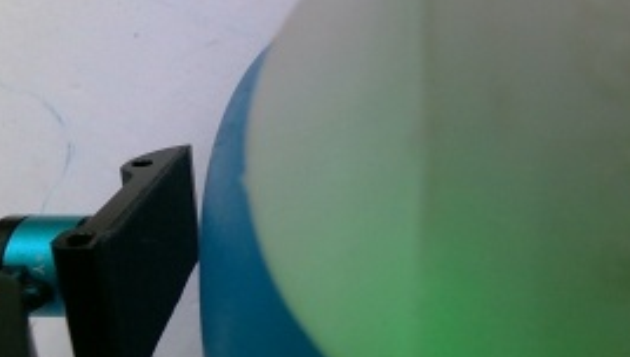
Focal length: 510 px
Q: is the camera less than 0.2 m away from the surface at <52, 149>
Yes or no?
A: No
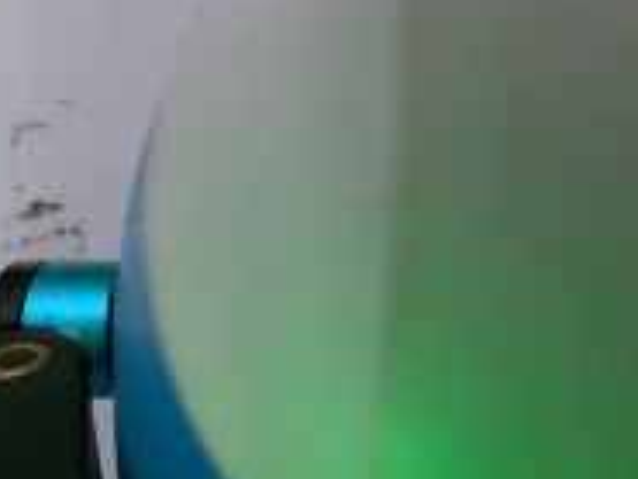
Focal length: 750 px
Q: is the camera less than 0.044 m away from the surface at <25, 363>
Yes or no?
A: No
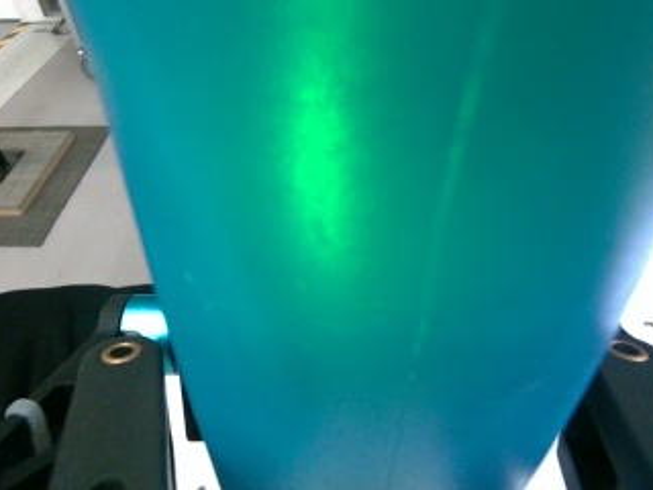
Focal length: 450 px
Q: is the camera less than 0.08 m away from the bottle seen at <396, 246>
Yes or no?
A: Yes
